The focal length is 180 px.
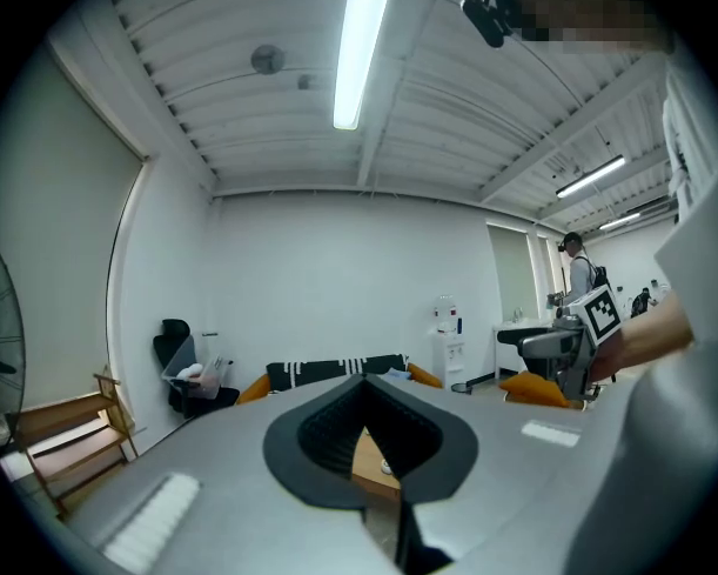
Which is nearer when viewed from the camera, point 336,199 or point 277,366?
point 277,366

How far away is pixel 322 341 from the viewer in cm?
187.9

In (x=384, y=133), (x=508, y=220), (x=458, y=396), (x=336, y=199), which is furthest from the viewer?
(x=508, y=220)

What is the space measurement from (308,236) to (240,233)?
0.866m

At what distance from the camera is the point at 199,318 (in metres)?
1.640

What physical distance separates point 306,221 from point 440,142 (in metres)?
1.787

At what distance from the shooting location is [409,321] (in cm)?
206.0

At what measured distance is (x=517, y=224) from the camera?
2725 mm

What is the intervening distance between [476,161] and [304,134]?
2030 millimetres

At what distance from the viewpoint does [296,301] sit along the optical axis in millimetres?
1902

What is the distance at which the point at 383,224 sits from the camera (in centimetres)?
220.7

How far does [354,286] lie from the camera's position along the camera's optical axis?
2026 millimetres

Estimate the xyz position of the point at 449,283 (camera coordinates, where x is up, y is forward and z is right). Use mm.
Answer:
(49, 2222, 1204)

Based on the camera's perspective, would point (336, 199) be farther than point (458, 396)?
Yes

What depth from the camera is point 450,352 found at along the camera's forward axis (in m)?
1.798

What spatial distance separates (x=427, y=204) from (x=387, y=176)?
2.356 feet

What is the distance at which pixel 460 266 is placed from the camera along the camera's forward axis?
2296mm

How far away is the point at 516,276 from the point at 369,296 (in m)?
2.800

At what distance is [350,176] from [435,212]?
129.8 cm

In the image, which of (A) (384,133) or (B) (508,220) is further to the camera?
(B) (508,220)

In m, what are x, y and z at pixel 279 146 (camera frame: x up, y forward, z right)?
(1.484, 1.496, -0.837)

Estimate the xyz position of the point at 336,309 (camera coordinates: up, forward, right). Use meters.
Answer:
(-0.248, 1.956, -0.248)

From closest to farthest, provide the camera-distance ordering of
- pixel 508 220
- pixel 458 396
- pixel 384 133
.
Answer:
pixel 458 396
pixel 384 133
pixel 508 220
